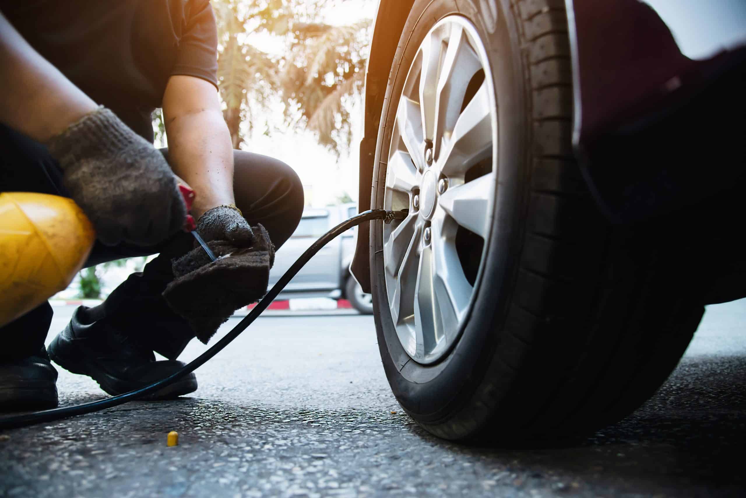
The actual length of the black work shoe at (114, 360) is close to 25.7 cm.
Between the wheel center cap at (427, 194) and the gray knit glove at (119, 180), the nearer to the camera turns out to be the gray knit glove.
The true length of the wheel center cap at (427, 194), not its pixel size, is 6.5 cm.
